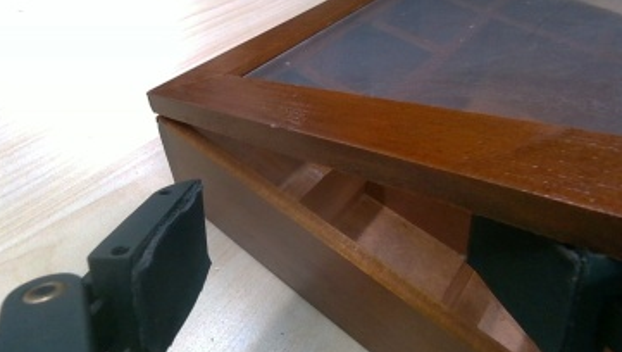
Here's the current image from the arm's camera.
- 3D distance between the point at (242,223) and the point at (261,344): 4.8 centimeters
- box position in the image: (281,256)
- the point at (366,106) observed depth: 10.1 centimeters
